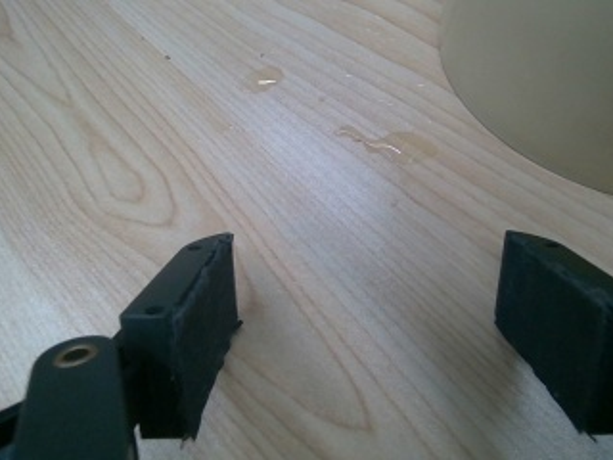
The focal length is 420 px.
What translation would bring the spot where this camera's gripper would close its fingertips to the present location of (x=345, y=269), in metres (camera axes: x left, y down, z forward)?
(0.005, 0.004, 0.000)

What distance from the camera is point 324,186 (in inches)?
4.96

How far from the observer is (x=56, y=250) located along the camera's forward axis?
0.119m

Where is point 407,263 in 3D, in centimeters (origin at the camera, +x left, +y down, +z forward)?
(-2.7, 0.9, 11.2)

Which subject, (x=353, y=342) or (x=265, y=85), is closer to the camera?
(x=353, y=342)

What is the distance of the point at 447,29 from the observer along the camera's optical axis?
0.148 metres

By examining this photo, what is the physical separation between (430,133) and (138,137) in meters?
0.096

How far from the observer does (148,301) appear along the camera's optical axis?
0.204ft

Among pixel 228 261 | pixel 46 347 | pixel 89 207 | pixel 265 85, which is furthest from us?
pixel 265 85

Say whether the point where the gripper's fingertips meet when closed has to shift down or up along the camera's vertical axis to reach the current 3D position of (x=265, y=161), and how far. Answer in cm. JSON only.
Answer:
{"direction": "up", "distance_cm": 2.8}

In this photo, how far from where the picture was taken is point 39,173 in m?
0.134

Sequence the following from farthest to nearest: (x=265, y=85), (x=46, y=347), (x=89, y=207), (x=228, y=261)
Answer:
(x=265, y=85) > (x=89, y=207) > (x=46, y=347) > (x=228, y=261)

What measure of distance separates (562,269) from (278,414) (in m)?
0.066

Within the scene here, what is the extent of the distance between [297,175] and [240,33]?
75 millimetres

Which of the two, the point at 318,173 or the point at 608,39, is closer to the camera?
the point at 608,39

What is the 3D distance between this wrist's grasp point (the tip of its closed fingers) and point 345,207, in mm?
17

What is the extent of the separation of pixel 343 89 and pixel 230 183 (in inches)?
2.14

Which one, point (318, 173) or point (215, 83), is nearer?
point (318, 173)

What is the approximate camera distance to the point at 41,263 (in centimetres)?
11.7

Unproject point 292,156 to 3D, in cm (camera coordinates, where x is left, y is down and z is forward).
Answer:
(0.4, -2.3, 13.3)

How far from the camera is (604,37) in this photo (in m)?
0.090

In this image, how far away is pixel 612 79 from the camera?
9.5cm

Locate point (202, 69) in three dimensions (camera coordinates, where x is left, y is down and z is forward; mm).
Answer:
(38, -59, 156)

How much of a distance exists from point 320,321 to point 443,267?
36 millimetres

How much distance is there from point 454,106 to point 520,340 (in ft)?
0.286

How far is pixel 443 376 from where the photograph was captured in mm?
96

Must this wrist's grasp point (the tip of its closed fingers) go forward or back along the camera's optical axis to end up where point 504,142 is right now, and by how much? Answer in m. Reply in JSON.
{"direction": "forward", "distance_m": 0.020}
